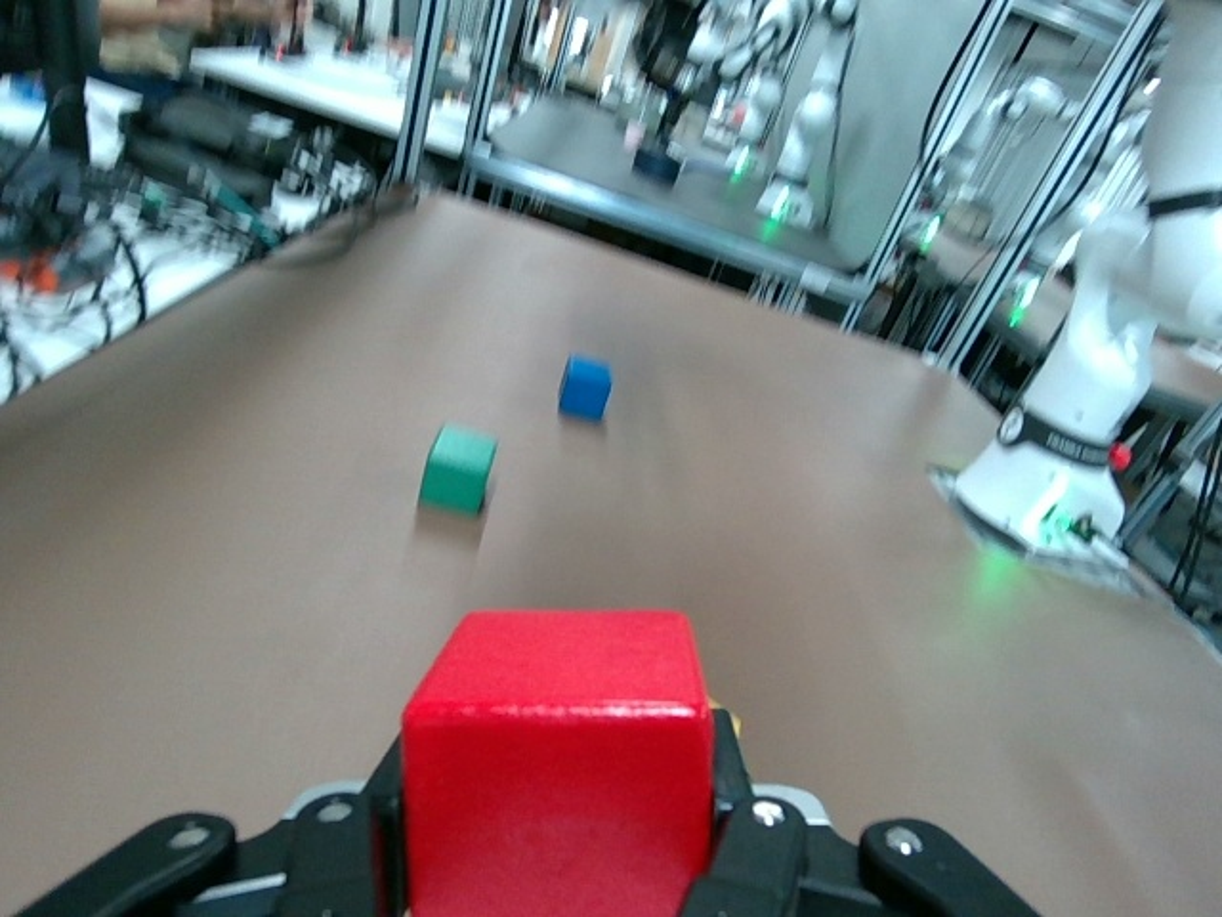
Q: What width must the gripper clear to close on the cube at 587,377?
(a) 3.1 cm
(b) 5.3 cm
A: b
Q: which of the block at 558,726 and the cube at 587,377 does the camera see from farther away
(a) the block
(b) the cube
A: b
